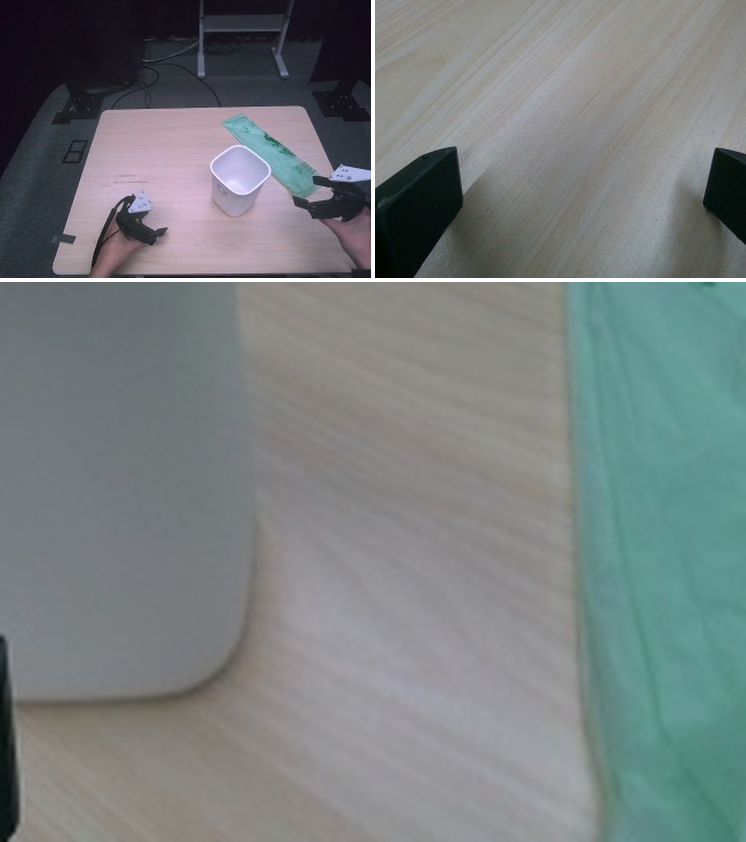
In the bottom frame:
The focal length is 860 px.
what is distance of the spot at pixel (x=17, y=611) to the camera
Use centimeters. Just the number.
20.1
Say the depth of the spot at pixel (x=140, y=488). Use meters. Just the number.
0.177
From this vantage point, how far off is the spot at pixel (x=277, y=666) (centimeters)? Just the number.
25.0
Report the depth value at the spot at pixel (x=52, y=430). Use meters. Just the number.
0.158
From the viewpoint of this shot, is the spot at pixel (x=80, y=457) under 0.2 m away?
Yes
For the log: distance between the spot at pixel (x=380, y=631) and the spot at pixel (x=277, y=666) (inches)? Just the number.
1.3
